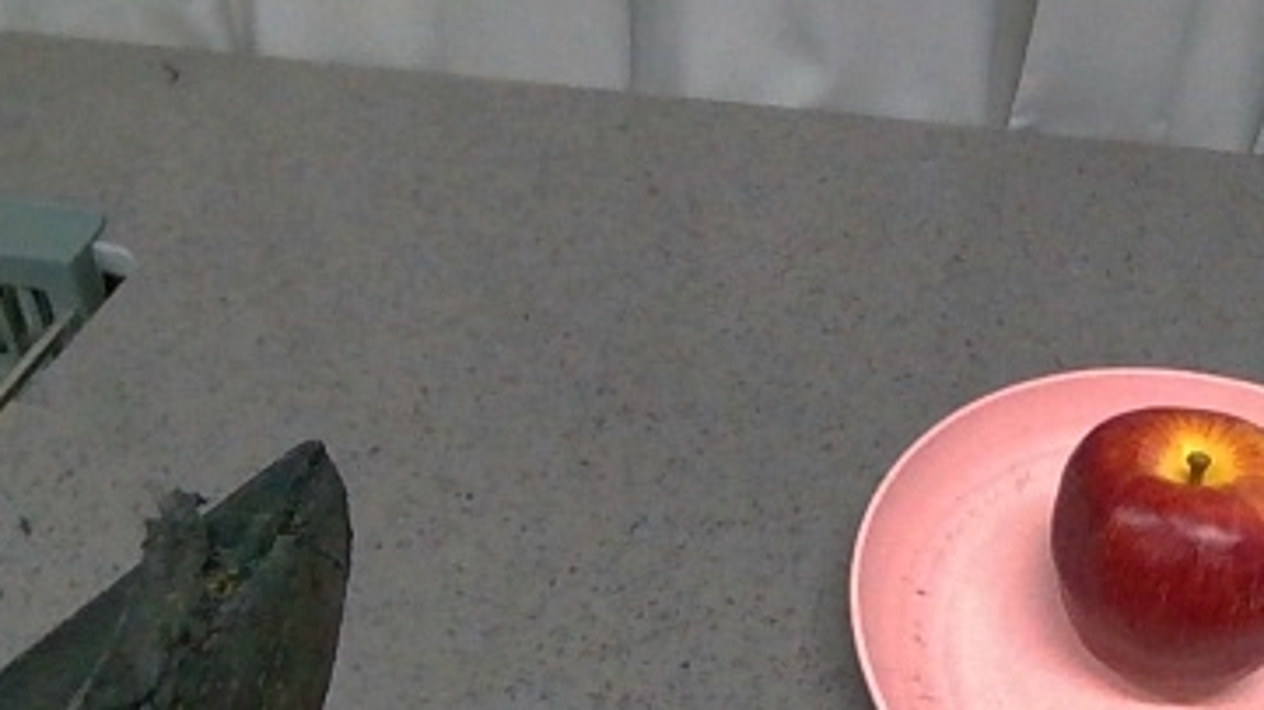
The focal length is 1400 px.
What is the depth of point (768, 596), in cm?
45.9
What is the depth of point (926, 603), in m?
0.44
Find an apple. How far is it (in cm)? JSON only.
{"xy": [1181, 508], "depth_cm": 39.4}
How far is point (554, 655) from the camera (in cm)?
43.4
